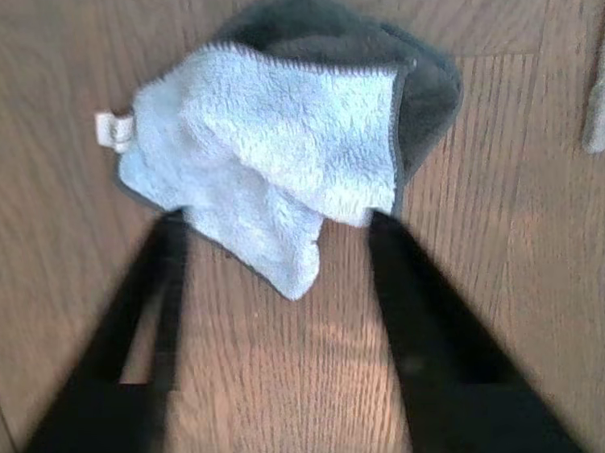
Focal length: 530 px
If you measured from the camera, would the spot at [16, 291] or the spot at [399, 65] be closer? The spot at [399, 65].
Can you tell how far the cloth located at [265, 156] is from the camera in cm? 23.7 cm.
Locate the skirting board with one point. No skirting board in view.
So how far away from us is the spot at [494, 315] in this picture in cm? 35.6 cm.
